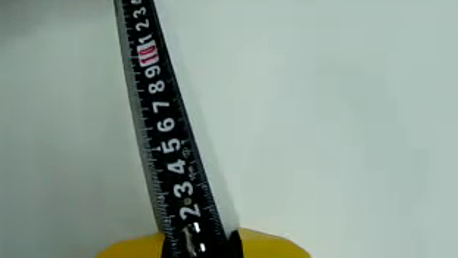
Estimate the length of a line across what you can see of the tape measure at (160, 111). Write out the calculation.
Physical size ≈ 2.5 cm
Opposite edges: (134, 120), (183, 105)
Size in pixels = √((183 − 134)² + (120 − 105)²) = 51 px
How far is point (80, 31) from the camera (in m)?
0.18
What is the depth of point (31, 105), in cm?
16.1
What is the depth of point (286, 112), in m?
0.15
